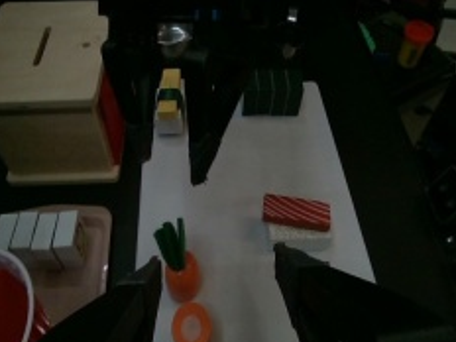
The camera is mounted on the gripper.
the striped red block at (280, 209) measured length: 7 centimeters.
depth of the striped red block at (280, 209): 35 centimeters.
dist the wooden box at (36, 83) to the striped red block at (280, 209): 29 centimeters.
